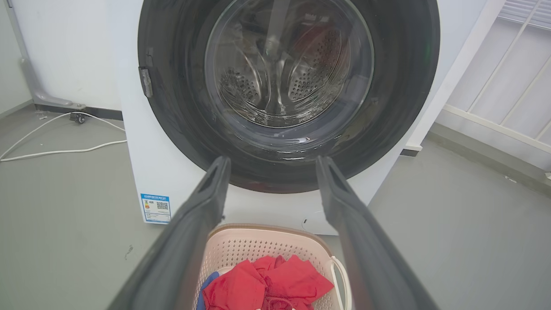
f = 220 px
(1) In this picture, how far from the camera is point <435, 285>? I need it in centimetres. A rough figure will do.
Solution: 65 cm.
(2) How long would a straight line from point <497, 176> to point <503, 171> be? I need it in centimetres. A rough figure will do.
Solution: 12 cm.
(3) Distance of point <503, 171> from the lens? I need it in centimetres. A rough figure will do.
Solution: 134 cm.
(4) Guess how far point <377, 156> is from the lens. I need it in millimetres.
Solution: 456 mm.
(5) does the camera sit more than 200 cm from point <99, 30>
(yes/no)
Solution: No.
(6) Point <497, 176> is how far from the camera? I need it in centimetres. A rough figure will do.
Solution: 129 cm.
